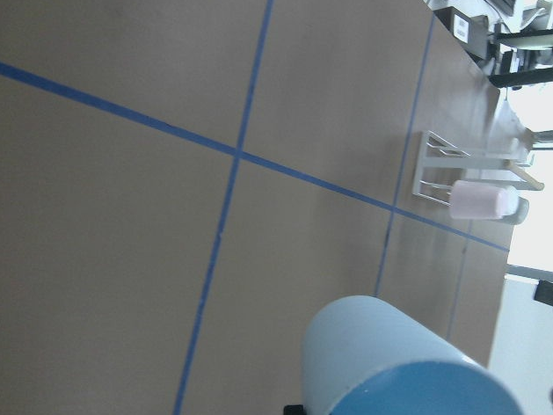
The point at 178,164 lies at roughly 17.6 inches from the camera.
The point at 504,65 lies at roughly 50.3 inches from the camera.
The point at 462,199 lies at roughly 29.9 inches from the camera.
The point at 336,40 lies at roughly 24.0 inches from the camera.
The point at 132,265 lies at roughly 16.5 inches from the camera.
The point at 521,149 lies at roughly 51.2 inches from the camera.
